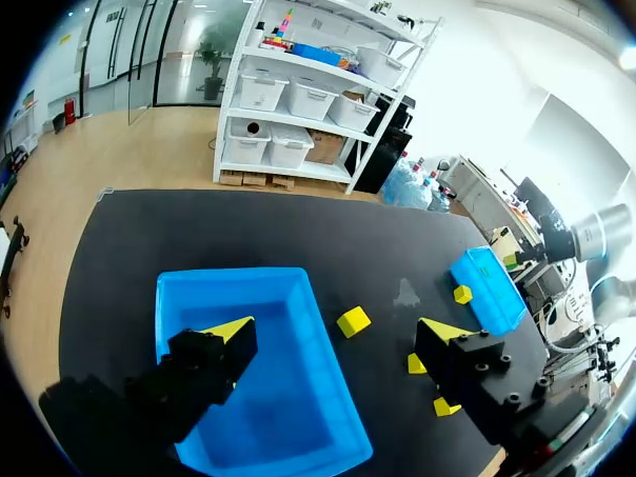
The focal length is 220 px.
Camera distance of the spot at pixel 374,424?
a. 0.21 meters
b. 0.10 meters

a

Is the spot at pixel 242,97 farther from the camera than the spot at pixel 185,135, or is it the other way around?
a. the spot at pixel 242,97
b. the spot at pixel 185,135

b

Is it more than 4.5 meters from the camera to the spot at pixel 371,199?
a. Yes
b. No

b

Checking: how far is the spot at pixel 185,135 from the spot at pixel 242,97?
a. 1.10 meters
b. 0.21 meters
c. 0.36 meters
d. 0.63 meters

a

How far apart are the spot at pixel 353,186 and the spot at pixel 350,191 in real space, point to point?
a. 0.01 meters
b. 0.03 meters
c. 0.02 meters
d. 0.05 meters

d

